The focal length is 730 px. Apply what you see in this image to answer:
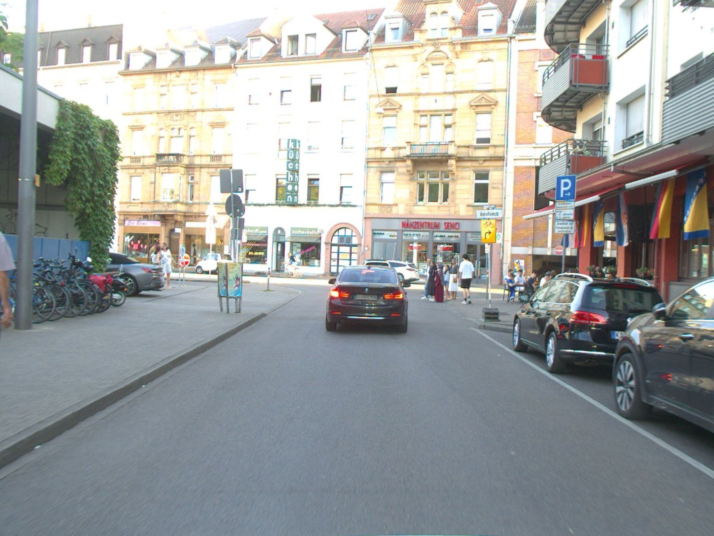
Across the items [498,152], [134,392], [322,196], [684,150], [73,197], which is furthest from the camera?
[322,196]

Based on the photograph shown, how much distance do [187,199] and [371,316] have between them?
4964cm

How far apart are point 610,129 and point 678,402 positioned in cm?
1711

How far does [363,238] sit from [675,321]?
4846 centimetres

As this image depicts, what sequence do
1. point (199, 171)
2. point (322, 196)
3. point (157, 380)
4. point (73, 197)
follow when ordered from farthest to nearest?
point (199, 171) → point (322, 196) → point (73, 197) → point (157, 380)

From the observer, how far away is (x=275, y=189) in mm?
58856

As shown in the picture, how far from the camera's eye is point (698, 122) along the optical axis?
539 inches

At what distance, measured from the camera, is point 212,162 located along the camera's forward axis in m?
61.1

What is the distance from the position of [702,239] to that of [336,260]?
134 ft

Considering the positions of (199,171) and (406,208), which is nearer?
(406,208)

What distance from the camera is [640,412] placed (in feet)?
25.4

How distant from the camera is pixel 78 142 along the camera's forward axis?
66.0 feet

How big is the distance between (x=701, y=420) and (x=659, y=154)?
1134 cm

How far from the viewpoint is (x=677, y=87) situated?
1482cm

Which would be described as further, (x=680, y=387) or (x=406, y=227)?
(x=406, y=227)

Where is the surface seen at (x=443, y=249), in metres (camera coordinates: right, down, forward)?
(6.31, -1.27, 53.16)

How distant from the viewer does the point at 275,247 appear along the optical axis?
2327 inches

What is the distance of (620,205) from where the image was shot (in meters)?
21.5

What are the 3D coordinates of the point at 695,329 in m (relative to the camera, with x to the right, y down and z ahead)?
(3.11, 0.54, 6.61)

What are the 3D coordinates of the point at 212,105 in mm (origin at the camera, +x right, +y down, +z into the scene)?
(-11902, -12780, 61304)

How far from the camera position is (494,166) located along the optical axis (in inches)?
2029

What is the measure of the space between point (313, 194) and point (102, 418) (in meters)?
51.2

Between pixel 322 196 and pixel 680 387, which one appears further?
pixel 322 196
